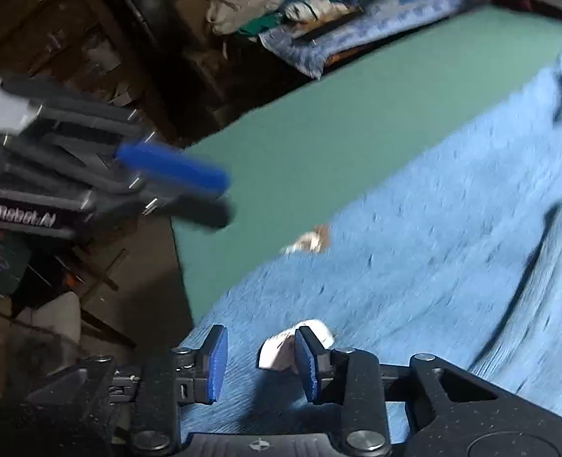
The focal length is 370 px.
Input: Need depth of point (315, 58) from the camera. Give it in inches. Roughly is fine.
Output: Looks like 22 in.
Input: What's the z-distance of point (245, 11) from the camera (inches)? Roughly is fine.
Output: Depth: 40 in.
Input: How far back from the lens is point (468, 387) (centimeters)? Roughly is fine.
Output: Roughly 7 cm.
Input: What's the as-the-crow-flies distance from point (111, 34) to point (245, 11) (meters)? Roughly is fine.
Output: They're about 1.62 m apart.
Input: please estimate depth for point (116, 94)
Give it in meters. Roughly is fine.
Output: Roughly 2.16 m.
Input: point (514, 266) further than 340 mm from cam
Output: nope
